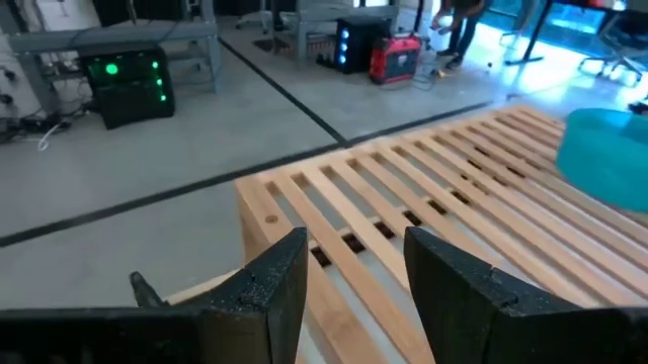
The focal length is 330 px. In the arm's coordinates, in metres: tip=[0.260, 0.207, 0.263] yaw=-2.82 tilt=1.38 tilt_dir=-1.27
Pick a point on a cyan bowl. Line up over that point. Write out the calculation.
Cyan bowl: pixel (608, 163)
Where the gripper would land: below the picture
Error right in the picture ≈ 0.231 m
Error up in the picture ≈ 0.162 m
Picture right, in the arm's axes = (cos(yaw), sin(yaw)) = (cos(-2.82), sin(-2.82)) = (-0.949, -0.316)
Picture up, in the arm's axes = (-sin(yaw), cos(yaw)) = (0.316, -0.949)
Move = error right × picture right + error up × picture up = 0.231 × (-0.949, -0.316) + 0.162 × (0.316, -0.949) = (-0.168, -0.227) m
New position = tip + move = (0.260, 0.207) + (-0.168, -0.227) = (0.092, -0.020) m
Length of the move = √((-0.168)² + (-0.227)²) = 0.282 m
Already lined up (within 0.02 m)? 0.282 ≥ 0.02, so no
